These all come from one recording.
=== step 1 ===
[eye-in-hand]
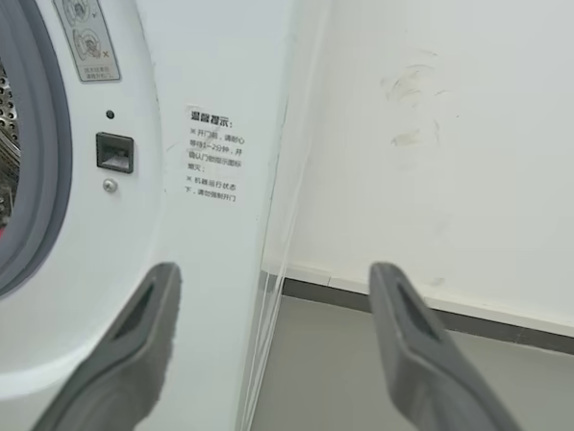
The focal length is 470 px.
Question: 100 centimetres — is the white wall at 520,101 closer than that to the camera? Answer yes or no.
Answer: Yes.

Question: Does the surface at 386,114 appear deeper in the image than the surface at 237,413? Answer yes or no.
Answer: Yes.

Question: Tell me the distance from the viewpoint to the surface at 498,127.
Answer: Roughly 83.4 centimetres.

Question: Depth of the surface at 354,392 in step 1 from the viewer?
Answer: Roughly 79.6 centimetres.

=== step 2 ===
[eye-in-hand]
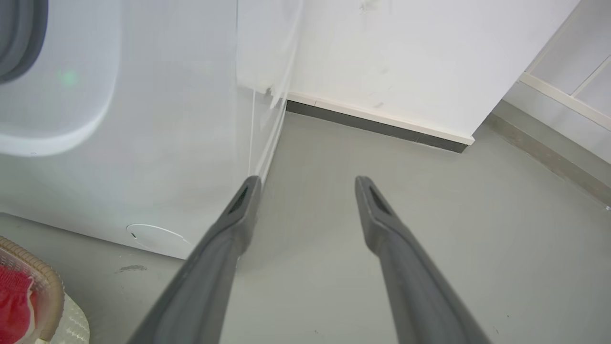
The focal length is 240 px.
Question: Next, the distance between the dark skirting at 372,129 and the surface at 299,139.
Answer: Roughly 28.8 centimetres.

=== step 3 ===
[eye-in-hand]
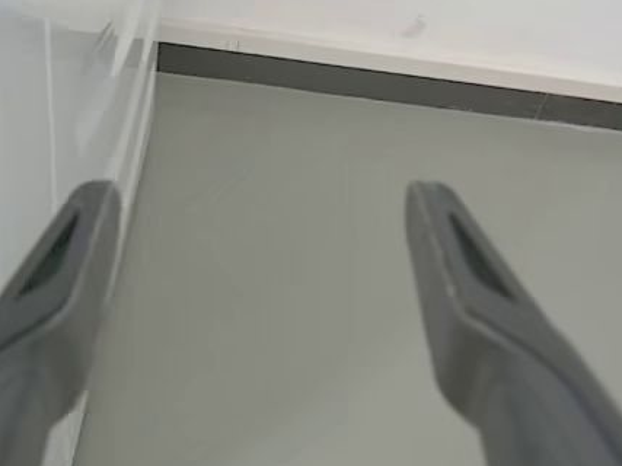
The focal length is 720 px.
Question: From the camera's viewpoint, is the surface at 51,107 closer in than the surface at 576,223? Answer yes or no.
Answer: Yes.

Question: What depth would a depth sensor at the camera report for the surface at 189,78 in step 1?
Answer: Roughly 24.3 centimetres.

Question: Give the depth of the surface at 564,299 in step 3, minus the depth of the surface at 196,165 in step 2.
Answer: 51.5 centimetres.

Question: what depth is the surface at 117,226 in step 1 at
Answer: Roughly 30.8 centimetres.

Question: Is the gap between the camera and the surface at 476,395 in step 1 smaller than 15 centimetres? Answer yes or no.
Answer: Yes.

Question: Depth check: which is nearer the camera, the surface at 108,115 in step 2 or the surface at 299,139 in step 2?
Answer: The surface at 108,115 in step 2.

